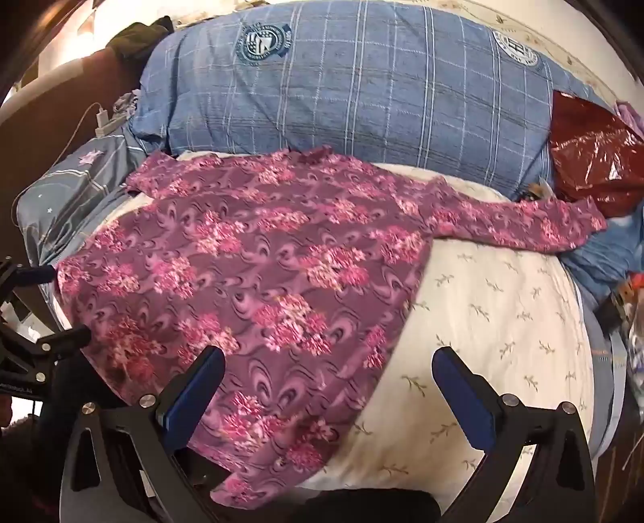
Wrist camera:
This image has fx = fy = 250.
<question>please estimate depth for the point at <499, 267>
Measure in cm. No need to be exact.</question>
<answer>approx. 25 centimeters</answer>
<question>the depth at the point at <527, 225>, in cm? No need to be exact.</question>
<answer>approx. 32 centimeters</answer>
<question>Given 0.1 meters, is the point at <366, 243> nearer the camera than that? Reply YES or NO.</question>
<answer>NO</answer>
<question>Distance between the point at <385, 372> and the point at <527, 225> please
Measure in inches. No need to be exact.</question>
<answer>approx. 14 inches</answer>
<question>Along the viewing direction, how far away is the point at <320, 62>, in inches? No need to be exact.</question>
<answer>approx. 15 inches</answer>
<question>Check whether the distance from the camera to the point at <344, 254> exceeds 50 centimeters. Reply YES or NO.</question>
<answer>NO</answer>
